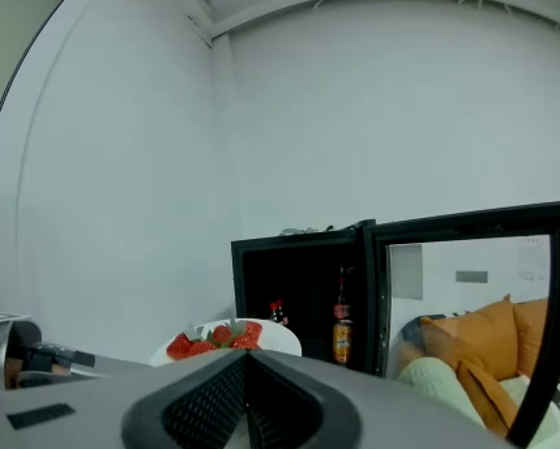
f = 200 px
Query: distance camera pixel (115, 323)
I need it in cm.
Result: ~40.6 centimeters
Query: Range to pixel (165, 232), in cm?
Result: ~64.7 centimeters
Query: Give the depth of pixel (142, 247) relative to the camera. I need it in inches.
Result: ~21.7 inches
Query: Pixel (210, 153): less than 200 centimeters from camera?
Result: yep
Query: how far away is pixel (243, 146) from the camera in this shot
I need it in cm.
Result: ~100.5 centimeters
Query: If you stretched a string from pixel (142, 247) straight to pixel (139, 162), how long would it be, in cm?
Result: ~30.1 centimeters
